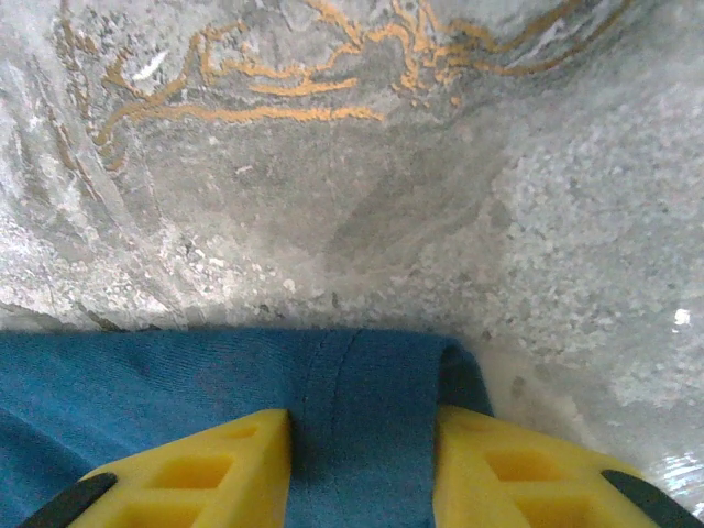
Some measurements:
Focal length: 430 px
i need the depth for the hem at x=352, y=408 8.3 centimetres
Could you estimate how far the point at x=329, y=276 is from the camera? 8.8 centimetres
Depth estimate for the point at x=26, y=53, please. 9.1 centimetres
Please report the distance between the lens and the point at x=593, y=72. 5.8 centimetres
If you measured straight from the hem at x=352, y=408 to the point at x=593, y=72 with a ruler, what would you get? 6.8 centimetres
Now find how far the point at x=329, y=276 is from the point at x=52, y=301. 9.5 centimetres
